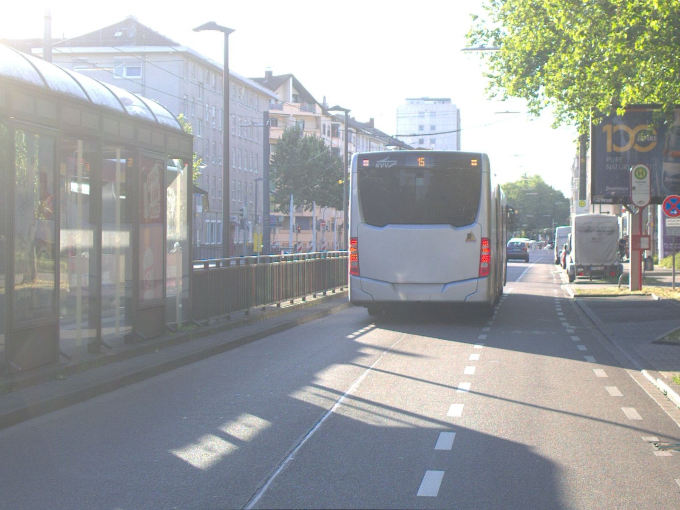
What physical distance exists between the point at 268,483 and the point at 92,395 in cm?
416

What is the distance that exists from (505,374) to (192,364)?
3577mm

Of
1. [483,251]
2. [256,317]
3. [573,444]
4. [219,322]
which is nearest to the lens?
[573,444]

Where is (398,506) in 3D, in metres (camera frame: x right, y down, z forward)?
(0.34, 1.45, 8.43)

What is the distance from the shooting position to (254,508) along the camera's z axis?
823 cm

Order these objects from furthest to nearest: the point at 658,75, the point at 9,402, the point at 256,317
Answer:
the point at 658,75 > the point at 256,317 > the point at 9,402

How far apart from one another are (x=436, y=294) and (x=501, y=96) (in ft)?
163

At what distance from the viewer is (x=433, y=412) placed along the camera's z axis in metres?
13.0

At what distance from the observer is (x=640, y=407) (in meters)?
13.6

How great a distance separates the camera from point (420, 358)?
18705 mm

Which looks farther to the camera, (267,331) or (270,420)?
(267,331)

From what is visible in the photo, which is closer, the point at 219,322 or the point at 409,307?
the point at 219,322

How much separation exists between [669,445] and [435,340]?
1086cm

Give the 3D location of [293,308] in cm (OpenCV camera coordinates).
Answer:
(-83, 94, 2580)

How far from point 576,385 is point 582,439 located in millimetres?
4334

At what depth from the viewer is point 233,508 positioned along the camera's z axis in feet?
26.9

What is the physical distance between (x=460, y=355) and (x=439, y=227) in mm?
5901

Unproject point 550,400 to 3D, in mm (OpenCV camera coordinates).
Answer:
(2034, 1392, 14096)

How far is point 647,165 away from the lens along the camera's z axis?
39429 mm

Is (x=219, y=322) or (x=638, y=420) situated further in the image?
(x=219, y=322)

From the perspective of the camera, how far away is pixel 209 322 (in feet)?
65.5

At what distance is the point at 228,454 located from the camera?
10.1m

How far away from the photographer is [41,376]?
517 inches
